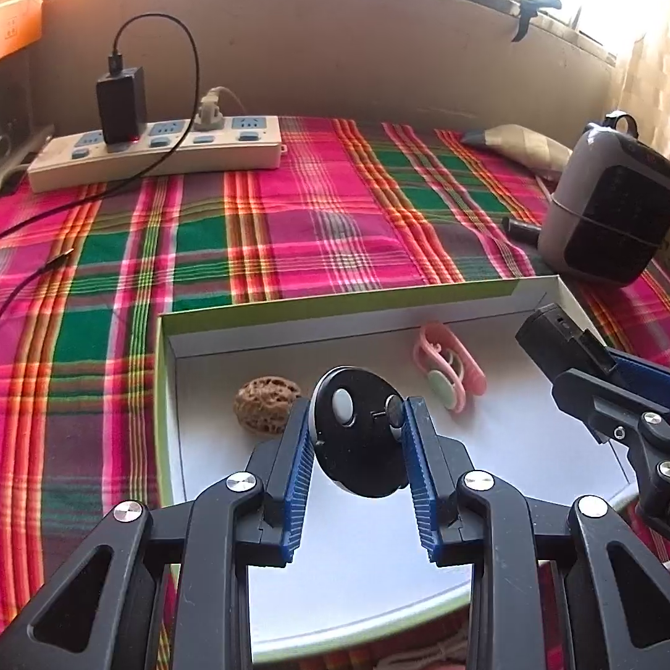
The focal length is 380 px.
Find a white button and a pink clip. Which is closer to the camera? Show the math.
White button: pixel (341, 397), depth ≈ 10.9 cm
Pink clip: pixel (437, 350), depth ≈ 19.7 cm
Compare the depths: 10.9 < 19.7
Closer to the camera: white button
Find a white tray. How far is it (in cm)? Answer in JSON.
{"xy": [362, 578], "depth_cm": 13.2}
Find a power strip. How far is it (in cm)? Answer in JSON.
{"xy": [249, 141], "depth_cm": 30.5}
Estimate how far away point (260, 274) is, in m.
0.234
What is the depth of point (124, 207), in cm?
26.0
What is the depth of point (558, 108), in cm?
52.7
